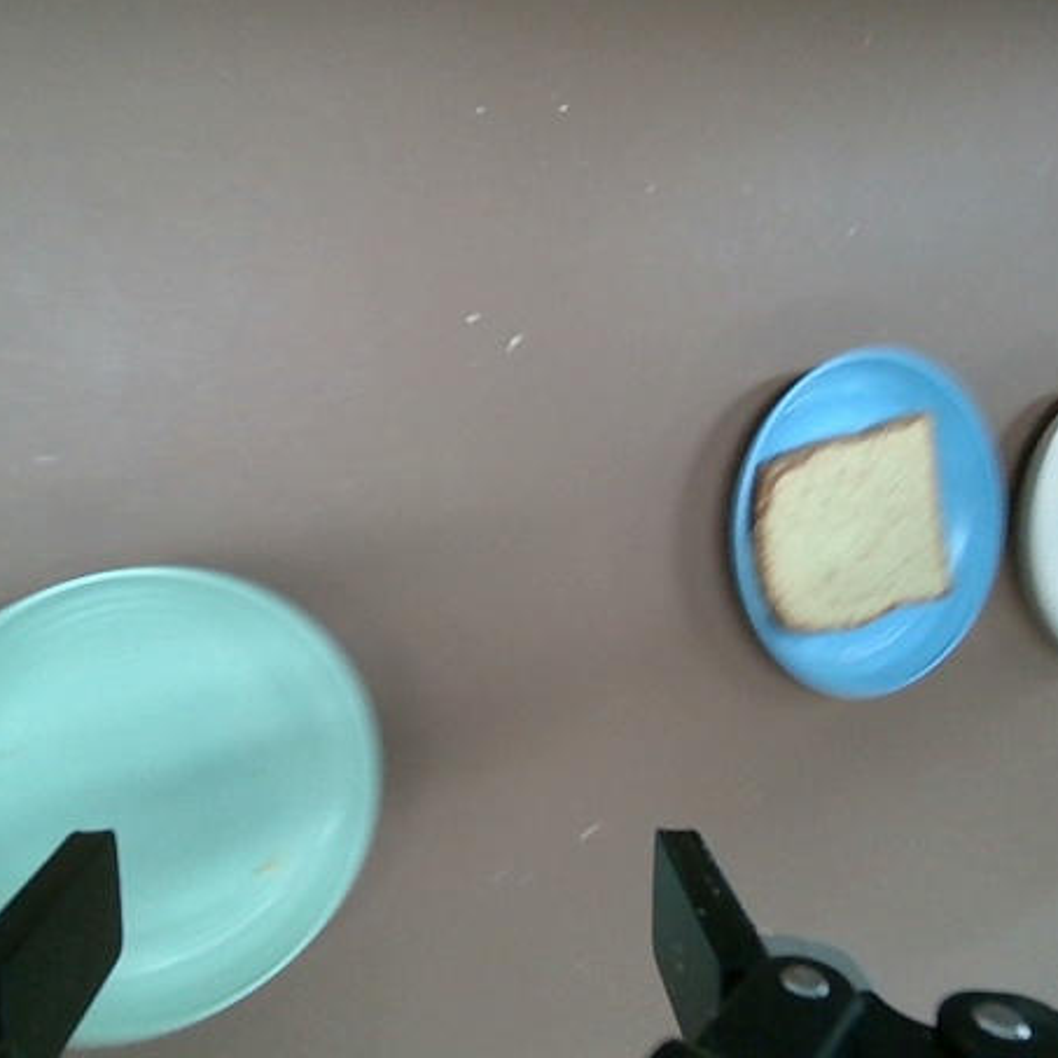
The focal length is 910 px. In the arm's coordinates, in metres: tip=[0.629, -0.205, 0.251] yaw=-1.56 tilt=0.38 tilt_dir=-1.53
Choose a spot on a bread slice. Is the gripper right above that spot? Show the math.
Bread slice: at (846, 531)
Going straight down, the gripper lands at: (218, 619)
Gap right in the picture ≈ 0.348 m
Gap up in the picture ≈ 0.018 m
Picture right, in the arm's axes = (cos(yaw), sin(yaw)) = (cos(-1.56), sin(-1.56)) = (0.011, -1.000)
Picture up, in the arm's axes = (-sin(yaw), cos(yaw)) = (1.000, 0.011)
Move = gap right × picture right + gap up × picture up = 0.348 × (0.011, -1.000) + 0.018 × (1.000, 0.011) = (0.022, -0.348) m
Target = tip + move = (0.629, -0.205) + (0.022, -0.348) = (0.651, -0.553) m
Distance to move = √(0.022² + (-0.348)²) = 0.349 m
Lined up (within 0.02 m)? 0.349 ≥ 0.02, so no
